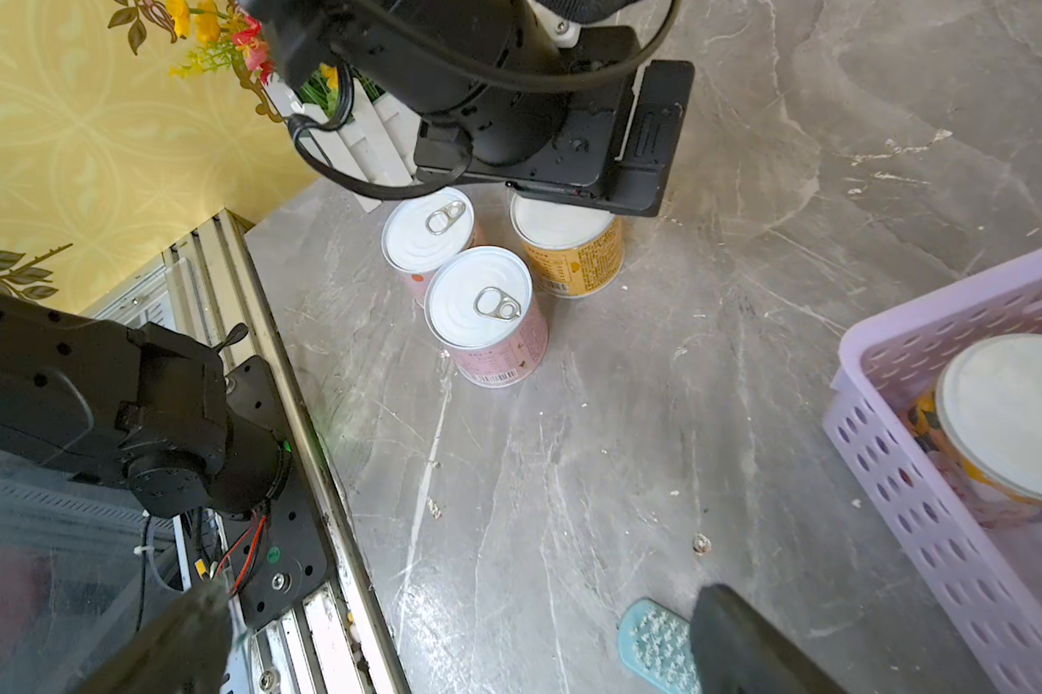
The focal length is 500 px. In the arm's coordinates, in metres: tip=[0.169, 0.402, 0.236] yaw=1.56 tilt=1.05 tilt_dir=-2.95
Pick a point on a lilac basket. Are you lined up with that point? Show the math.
Lilac basket: pixel (1030, 631)
Where the gripper would land if lowered straight down: (581, 641)
Gap right in the image ≈ 0.164 m
Gap up in the image ≈ 0.002 m
Image right, in the arm's axes = (cos(yaw), sin(yaw)) = (cos(1.56), sin(1.56)) = (0.011, 1.000)
Image up, in the arm's axes = (-sin(yaw), cos(yaw)) = (-1.000, 0.011)
Move = gap right × image right + gap up × image up = 0.164 × (0.011, 1.000) + 0.002 × (-1.000, 0.011) = (0.000, 0.164) m
Target = tip + move = (0.169, 0.402) + (0.000, 0.164) = (0.169, 0.566) m
Length of the move = √(0.000² + 0.164²) = 0.164 m
Lined up (within 0.02 m)? 0.164 ≥ 0.02, so no
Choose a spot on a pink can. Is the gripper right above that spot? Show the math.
Pink can: pixel (487, 322)
Where the gripper would land if lowered straight down: (581, 641)
Gap right in the image ≈ -0.031 m
Gap up in the image ≈ 0.165 m
Image right, in the arm's axes = (cos(yaw), sin(yaw)) = (cos(1.56), sin(1.56)) = (0.011, 1.000)
Image up, in the arm's axes = (-sin(yaw), cos(yaw)) = (-1.000, 0.011)
Move = gap right × image right + gap up × image up = -0.031 × (0.011, 1.000) + 0.165 × (-1.000, 0.011) = (-0.165, -0.029) m
Target = tip + move = (0.169, 0.402) + (-0.165, -0.029) = (0.004, 0.373) m
Length of the move = √((-0.165)² + (-0.029)²) = 0.168 m
Lined up (within 0.02 m)? 0.168 ≥ 0.02, so no
